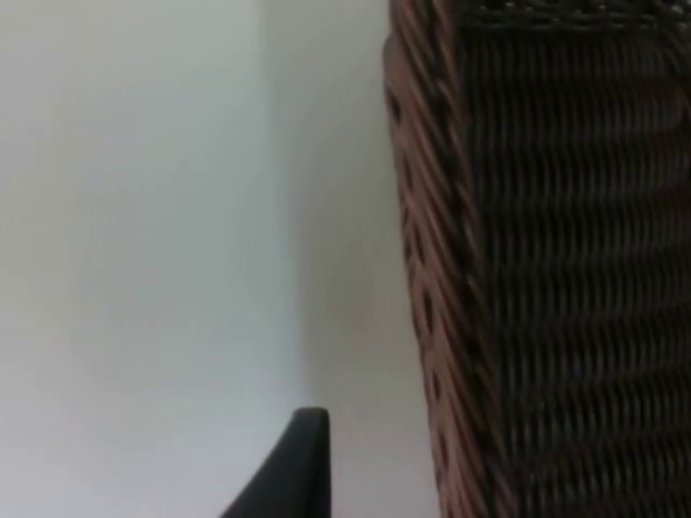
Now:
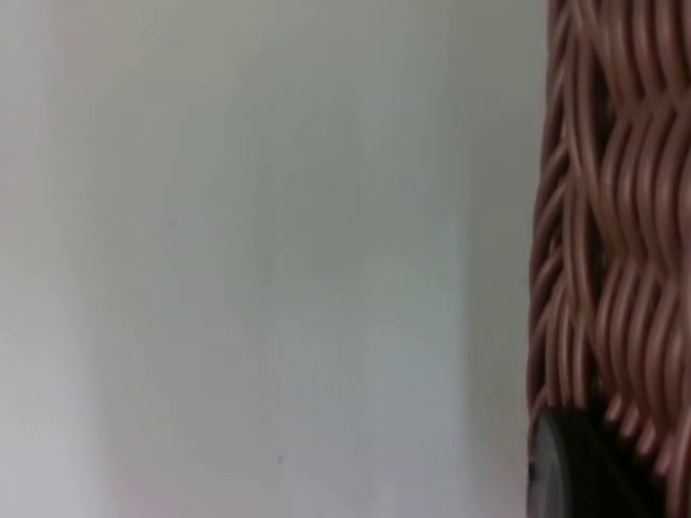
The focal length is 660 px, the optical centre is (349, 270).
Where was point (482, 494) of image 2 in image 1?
out of view
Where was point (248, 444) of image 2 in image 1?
out of view
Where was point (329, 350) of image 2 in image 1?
out of view
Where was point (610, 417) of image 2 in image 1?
moved
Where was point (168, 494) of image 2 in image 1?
out of view
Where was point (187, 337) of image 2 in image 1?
out of view
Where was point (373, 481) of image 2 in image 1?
out of view
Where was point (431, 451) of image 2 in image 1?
out of view
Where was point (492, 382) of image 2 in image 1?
out of view
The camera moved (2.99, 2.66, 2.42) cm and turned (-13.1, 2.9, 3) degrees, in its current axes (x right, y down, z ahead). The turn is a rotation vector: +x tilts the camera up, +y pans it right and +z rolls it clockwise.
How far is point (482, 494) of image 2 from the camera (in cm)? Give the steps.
In image 1: out of view, so can't triangulate
Depth by eye ≈ 27.4 cm
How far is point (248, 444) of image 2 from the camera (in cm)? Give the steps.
In image 1: out of view, so can't triangulate
Depth by eye ≈ 23.2 cm
